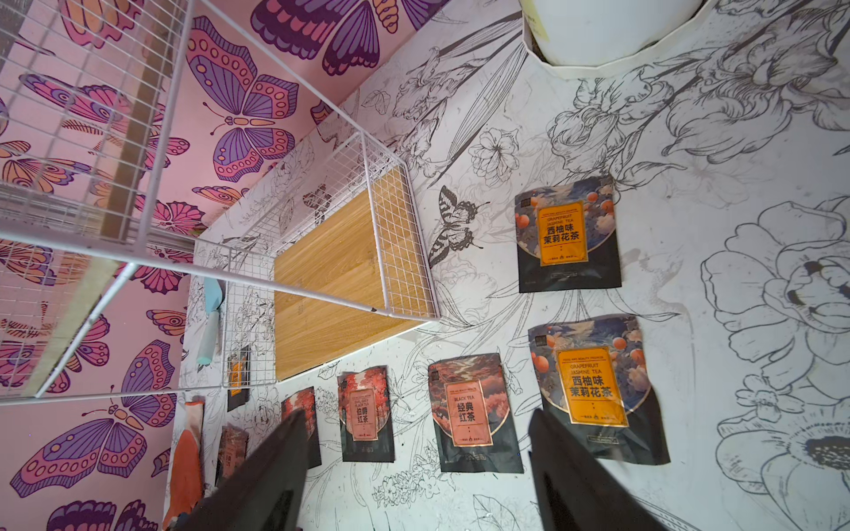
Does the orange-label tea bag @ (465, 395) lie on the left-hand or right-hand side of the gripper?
Right.
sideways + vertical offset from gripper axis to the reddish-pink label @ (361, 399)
0.069 meters left, then 0.208 meters down.
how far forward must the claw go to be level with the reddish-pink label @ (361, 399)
0.186 meters.
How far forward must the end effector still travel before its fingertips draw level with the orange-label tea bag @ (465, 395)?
0.135 meters.
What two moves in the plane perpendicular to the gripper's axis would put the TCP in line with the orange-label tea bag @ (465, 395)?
0.043 meters right, then 0.142 meters down.
